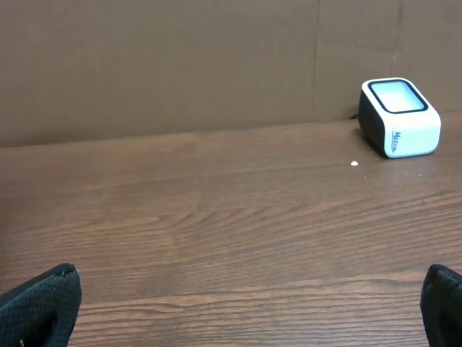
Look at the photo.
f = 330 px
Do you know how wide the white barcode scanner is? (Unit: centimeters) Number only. 12
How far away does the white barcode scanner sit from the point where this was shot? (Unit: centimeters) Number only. 47
